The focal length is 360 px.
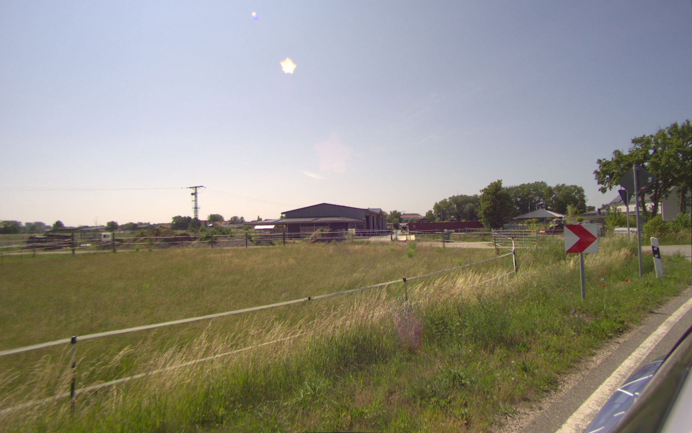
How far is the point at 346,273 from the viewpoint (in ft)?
56.2

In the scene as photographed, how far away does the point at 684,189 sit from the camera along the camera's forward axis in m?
59.0

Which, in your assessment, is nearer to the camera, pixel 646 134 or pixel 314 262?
pixel 314 262

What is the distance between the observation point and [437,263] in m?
18.6

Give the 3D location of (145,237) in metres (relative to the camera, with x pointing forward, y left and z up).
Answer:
(47.23, 25.87, -3.16)

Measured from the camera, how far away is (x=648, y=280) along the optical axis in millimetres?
7738

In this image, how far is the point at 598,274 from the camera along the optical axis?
9.59 m

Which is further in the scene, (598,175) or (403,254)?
(598,175)

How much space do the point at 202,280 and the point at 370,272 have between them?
7.67 m

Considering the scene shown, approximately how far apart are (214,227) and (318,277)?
1380 inches

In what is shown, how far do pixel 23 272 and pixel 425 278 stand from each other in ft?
81.6

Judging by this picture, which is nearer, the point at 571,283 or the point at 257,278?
the point at 571,283

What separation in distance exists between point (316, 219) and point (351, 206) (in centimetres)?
829

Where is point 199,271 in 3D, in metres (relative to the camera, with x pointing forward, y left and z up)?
(20.33, 8.07, -3.25)

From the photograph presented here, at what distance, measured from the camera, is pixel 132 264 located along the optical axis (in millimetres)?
24643

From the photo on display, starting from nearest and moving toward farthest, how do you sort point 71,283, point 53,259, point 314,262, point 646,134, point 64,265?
point 71,283, point 314,262, point 64,265, point 53,259, point 646,134

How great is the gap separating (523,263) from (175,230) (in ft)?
152

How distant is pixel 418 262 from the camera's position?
19610 millimetres

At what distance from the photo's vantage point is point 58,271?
71.7ft

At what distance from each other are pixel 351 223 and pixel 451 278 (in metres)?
53.4

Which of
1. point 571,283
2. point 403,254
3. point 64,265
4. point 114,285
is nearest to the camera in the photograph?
point 571,283

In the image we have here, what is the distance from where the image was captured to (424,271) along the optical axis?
614 inches

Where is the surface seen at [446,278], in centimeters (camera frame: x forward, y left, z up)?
(1388, -409, -245)
